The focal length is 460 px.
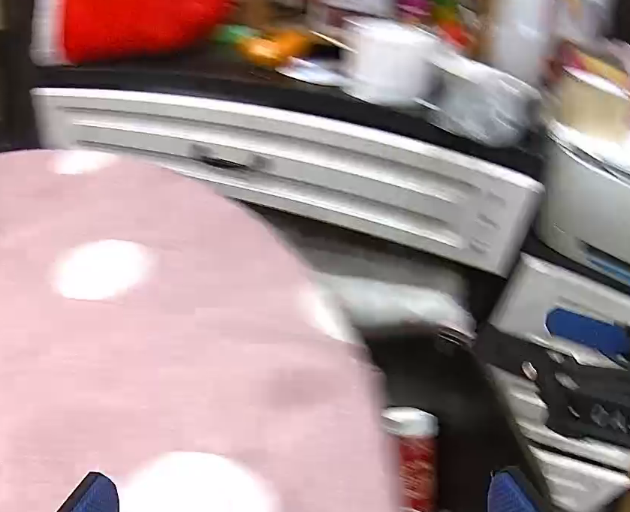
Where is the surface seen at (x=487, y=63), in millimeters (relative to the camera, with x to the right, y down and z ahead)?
(249, -293, 608)

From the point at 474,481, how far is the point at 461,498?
46 millimetres

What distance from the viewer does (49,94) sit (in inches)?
25.51

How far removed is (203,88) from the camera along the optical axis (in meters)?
0.59

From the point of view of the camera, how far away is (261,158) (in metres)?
0.60

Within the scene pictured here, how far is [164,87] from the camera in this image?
0.60 m

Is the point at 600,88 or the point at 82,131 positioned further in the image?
the point at 82,131

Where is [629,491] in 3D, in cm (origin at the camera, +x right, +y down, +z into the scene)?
(70.2, 47.3, 73.9)

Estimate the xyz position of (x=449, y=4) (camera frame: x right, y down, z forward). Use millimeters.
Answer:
(218, -428, 665)

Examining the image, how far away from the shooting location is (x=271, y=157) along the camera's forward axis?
0.60m

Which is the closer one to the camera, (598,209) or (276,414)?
(276,414)

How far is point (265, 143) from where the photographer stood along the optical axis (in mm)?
592

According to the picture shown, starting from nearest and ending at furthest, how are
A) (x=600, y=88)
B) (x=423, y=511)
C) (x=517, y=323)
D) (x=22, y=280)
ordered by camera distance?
(x=22, y=280) → (x=600, y=88) → (x=423, y=511) → (x=517, y=323)

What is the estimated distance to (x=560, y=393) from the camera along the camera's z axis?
0.14 metres

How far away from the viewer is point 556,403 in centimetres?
14.0

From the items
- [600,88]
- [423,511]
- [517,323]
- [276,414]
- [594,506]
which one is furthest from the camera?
[594,506]

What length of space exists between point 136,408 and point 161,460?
36 mm

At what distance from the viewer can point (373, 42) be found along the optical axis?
19.77 inches

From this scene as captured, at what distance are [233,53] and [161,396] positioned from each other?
608 mm

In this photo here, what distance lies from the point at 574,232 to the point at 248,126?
42.5 cm

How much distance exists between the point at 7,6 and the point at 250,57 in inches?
36.09

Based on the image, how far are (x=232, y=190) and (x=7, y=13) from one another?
98.6 cm

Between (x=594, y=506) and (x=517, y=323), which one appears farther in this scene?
(x=594, y=506)
